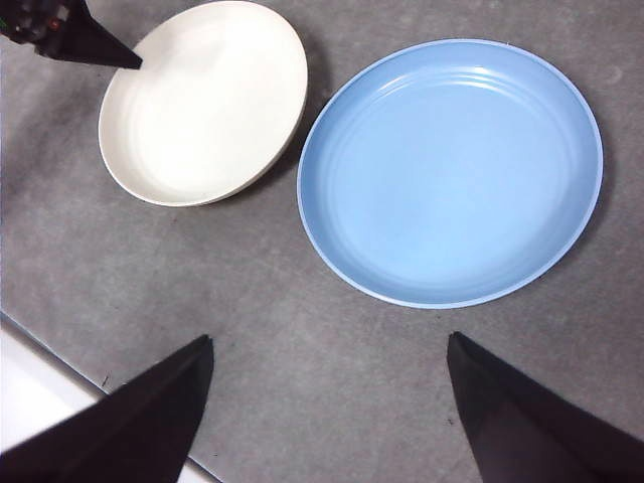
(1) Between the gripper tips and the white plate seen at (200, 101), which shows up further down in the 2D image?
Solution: the gripper tips
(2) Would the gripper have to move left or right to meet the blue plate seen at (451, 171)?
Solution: right
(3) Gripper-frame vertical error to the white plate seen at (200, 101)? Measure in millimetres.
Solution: 39 mm up
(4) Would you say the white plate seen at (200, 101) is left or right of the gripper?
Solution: left
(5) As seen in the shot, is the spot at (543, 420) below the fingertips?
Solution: yes
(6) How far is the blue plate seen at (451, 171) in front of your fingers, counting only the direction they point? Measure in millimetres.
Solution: around 217 mm
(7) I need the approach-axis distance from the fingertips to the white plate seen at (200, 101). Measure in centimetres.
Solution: around 33.9 cm
